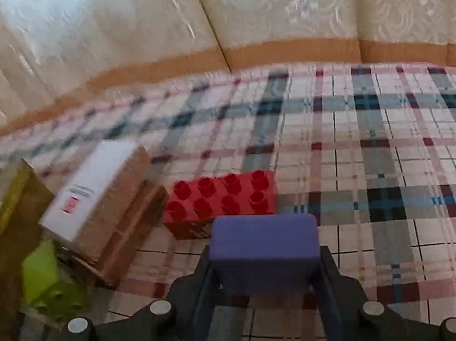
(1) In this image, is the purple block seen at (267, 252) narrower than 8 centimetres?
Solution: Yes.
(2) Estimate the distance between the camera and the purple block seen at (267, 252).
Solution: 9.6 centimetres.
